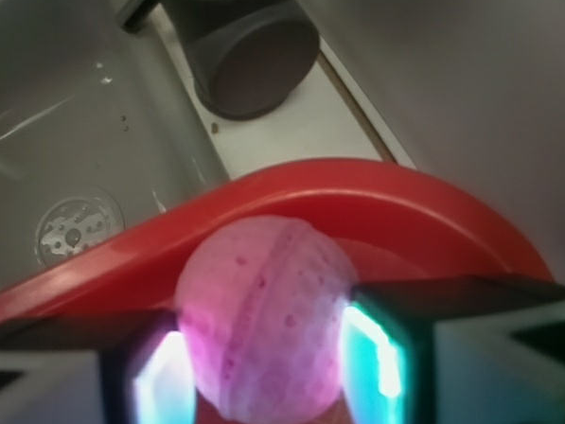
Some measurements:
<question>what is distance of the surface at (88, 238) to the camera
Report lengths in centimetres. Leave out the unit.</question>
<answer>14.9</answer>
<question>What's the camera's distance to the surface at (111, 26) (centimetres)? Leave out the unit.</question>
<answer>15.5</answer>
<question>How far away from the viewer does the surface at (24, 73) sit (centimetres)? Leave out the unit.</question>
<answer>15.5</answer>
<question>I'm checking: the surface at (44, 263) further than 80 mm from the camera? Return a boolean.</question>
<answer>True</answer>
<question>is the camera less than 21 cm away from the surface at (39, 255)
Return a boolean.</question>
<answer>True</answer>
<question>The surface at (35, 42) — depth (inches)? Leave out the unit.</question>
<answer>5.8</answer>
